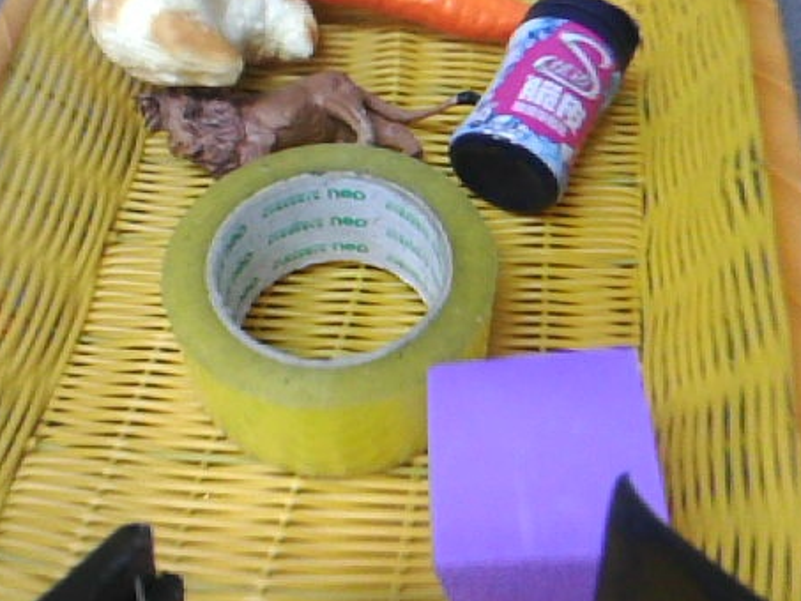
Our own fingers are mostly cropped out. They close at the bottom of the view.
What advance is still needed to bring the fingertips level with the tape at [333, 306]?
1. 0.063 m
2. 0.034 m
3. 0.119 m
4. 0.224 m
4
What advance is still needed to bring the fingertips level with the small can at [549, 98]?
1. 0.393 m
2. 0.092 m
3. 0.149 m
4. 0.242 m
4
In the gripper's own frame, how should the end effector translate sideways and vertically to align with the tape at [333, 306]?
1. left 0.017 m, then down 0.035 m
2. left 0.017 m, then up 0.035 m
1
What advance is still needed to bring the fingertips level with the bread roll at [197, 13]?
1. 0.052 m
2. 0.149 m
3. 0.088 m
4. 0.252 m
4
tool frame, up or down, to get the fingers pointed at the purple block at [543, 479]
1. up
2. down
2
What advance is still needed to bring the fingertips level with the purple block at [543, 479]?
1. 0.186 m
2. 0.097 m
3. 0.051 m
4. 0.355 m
2
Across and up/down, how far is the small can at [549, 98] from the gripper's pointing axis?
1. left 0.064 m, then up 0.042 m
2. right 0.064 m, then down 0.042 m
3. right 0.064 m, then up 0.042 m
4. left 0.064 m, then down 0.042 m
3
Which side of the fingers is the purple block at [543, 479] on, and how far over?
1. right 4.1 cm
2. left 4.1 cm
1
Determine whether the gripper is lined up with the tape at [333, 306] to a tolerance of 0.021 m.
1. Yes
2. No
2
